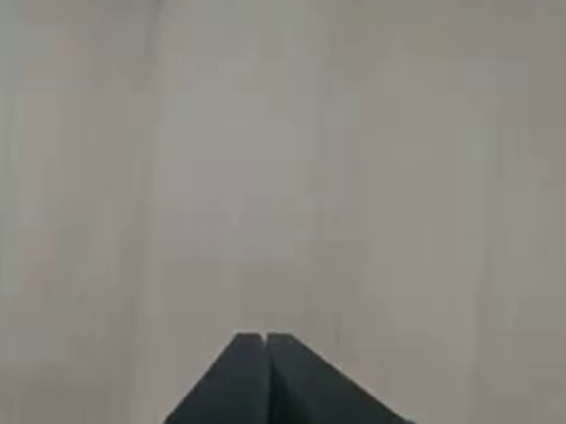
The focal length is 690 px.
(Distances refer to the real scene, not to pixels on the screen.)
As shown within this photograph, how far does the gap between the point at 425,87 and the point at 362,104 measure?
0.72 inches

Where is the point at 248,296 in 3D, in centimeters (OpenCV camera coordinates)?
(-1.1, 2.4, 19.6)

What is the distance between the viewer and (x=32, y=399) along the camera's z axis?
0.190m

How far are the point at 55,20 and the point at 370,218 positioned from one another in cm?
11.1

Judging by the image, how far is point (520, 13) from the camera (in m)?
0.209

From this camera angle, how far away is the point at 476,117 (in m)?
0.205

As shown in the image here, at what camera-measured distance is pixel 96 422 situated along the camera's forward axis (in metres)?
0.189

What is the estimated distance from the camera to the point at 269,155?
20.2 centimetres

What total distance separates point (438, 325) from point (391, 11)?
91 mm

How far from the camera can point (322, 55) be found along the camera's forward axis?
20.6 cm

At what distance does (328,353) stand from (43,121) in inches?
4.27

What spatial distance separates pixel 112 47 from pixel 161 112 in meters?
0.025

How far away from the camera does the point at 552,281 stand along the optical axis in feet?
0.651

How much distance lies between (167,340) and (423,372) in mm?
72

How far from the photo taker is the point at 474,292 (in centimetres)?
19.8

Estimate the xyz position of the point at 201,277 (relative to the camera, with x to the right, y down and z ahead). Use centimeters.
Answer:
(-2.4, 1.9, 19.6)

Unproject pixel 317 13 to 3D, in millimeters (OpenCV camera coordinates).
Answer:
(9, -57, 208)

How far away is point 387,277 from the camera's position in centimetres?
19.8
